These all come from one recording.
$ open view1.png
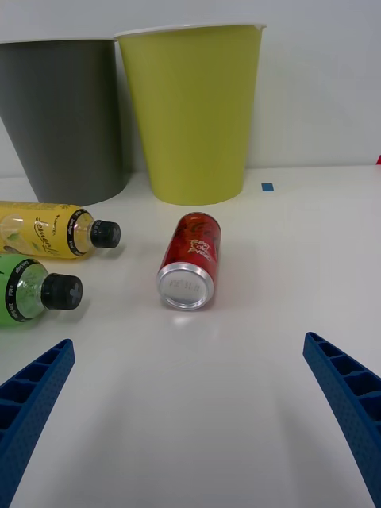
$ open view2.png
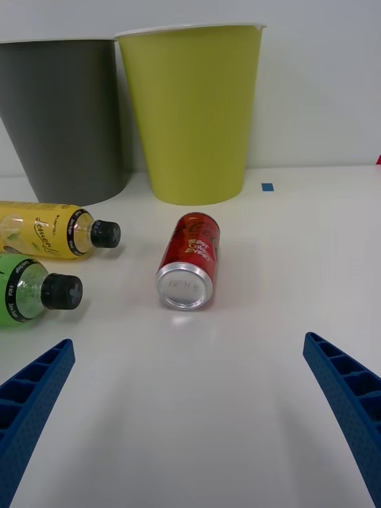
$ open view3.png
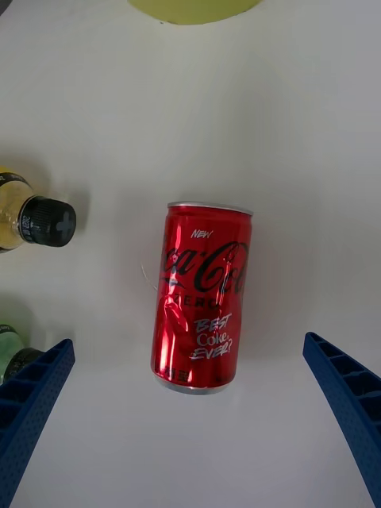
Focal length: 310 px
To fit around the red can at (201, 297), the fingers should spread 48 mm.
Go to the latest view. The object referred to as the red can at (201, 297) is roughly 100 mm long.
